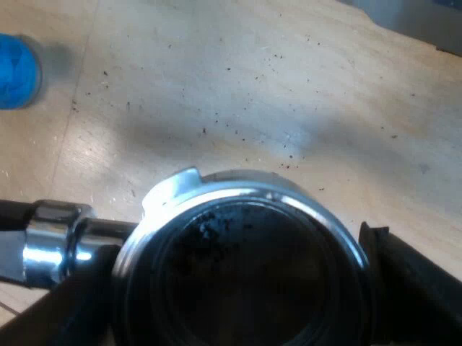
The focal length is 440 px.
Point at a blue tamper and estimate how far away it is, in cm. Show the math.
Position in the image: (14, 68)
Edge pixels: (21, 37), (21, 107)
Apparent size = 107 - 37 = 70 px
Actual size: about 4.8 cm
Distance from the camera = focal length * actual size / apparent size = 440 * 4.8 / 70 = 30.2 cm
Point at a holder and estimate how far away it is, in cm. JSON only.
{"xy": [253, 184], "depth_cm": 10.3}
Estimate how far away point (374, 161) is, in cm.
25.3
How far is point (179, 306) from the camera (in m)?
0.12
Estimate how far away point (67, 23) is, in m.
0.29
